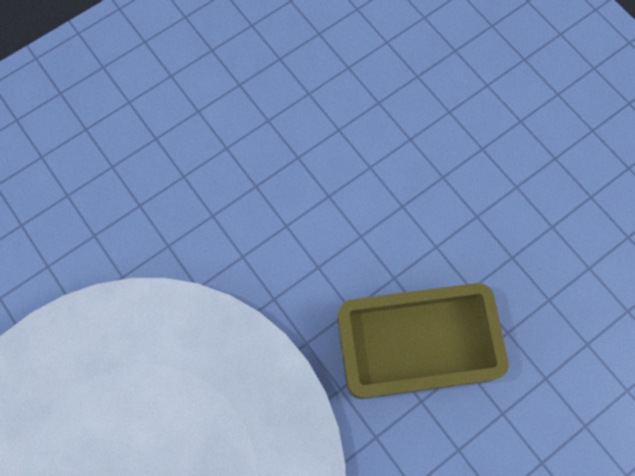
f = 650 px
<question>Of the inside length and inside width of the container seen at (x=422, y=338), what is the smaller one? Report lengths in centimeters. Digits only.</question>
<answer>4.5</answer>
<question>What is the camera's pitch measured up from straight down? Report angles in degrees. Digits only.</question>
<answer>17</answer>
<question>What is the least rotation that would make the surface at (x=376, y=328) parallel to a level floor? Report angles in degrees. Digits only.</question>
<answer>0</answer>
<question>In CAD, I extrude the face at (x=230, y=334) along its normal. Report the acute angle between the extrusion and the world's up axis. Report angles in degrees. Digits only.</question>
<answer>10</answer>
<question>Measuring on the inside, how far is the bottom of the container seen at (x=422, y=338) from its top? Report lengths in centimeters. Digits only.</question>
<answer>1.5</answer>
